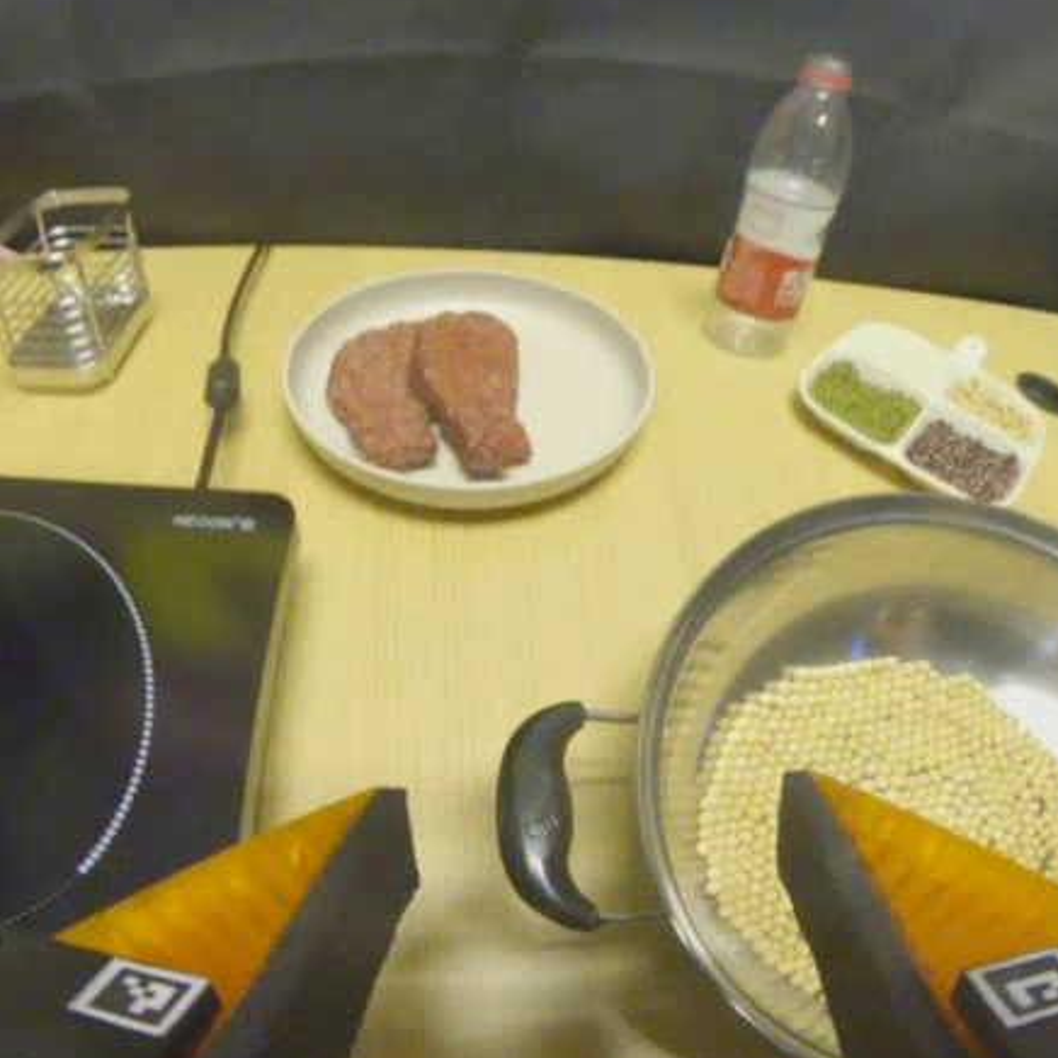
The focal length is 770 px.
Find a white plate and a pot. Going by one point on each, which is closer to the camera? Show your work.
White plate: at (586, 377), depth ~ 47.2 cm
Pot: at (899, 576), depth ~ 31.5 cm
Comparison: 31.5 < 47.2
Closer: pot
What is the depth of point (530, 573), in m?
0.358
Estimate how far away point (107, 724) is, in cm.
21.1
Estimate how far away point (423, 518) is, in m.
0.376
